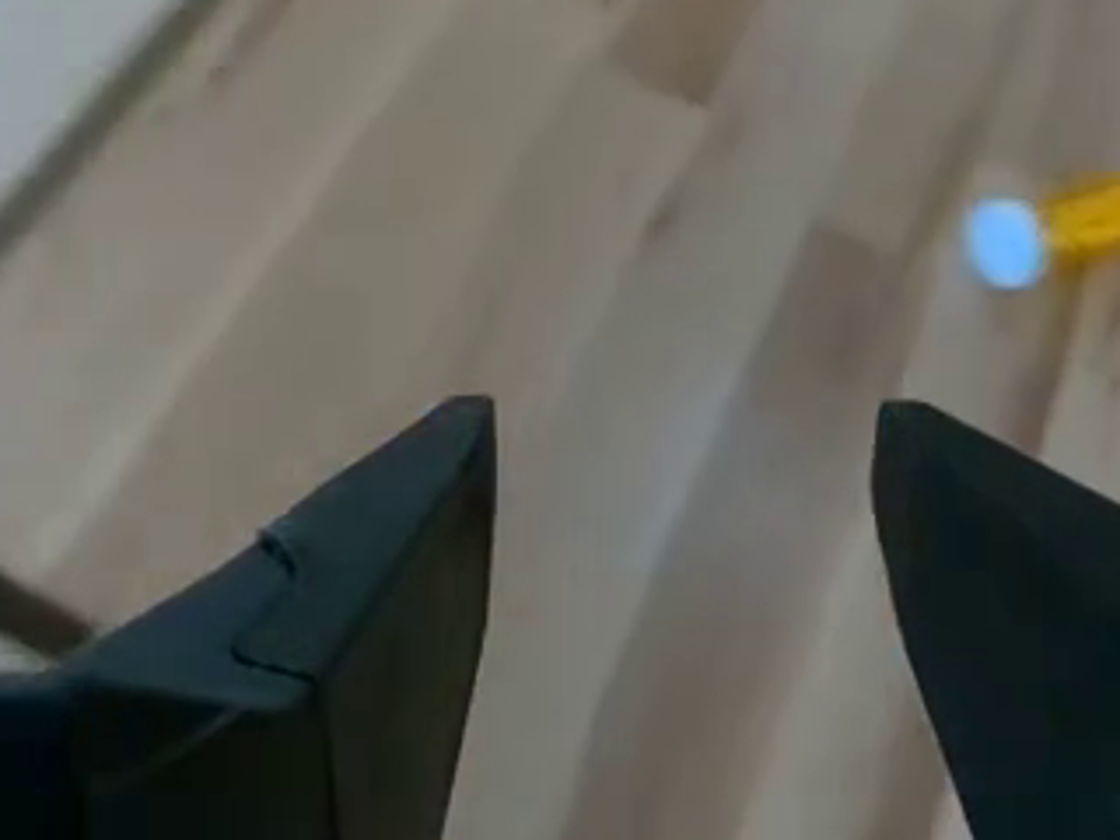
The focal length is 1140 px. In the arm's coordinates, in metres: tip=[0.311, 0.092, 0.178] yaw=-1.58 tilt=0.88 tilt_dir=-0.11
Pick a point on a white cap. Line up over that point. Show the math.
White cap: pixel (1002, 236)
Where the gripper would land: (554, 732)
Offset right in the image ≈ 0.131 m
Offset up in the image ≈ 0.137 m
Image right, in the arm's axes = (cos(yaw), sin(yaw)) = (cos(-1.58), sin(-1.58)) = (-0.009, -1.000)
Image up, in the arm's axes = (-sin(yaw), cos(yaw)) = (1.000, -0.009)
Move = offset right × image right + offset up × image up = 0.131 × (-0.009, -1.000) + 0.137 × (1.000, -0.009) = (0.136, -0.132) m
Goal = tip + move = (0.311, 0.092) + (0.136, -0.132) = (0.447, -0.040) m
Length of the move = √(0.136² + (-0.132)²) = 0.190 m
Lined up to begin with (within 0.02 m)? 0.190 ≥ 0.02, so no
